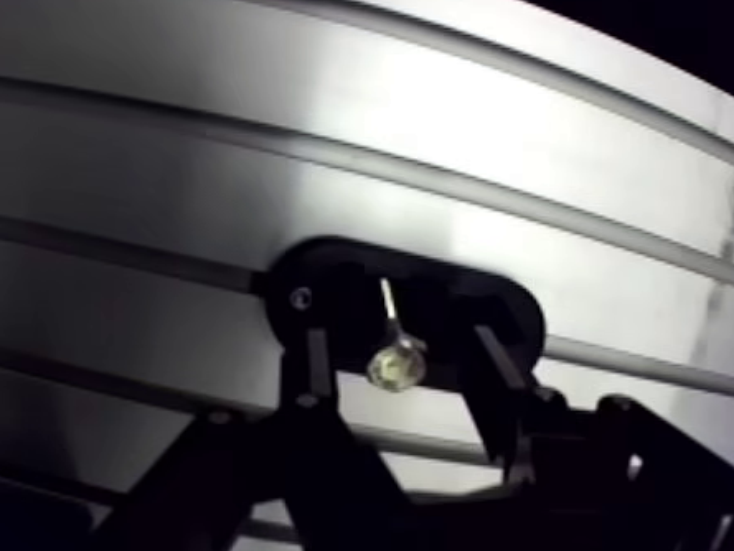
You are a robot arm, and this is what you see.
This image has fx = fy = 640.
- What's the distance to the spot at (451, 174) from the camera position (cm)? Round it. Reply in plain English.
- The distance between the lens and the spot at (451, 174) is 23 centimeters.
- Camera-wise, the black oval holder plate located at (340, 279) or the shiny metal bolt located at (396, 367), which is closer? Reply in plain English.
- The nearer to the camera, of the black oval holder plate located at (340, 279) and the shiny metal bolt located at (396, 367), is the shiny metal bolt.
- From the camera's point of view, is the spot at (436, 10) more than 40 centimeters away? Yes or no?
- no
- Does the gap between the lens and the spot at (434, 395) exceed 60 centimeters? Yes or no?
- no
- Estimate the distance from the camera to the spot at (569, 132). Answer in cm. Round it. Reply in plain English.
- The distance between the lens and the spot at (569, 132) is 23 centimeters.
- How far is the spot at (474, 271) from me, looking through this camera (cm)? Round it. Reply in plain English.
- In camera coordinates, the spot at (474, 271) has a depth of 22 centimeters.
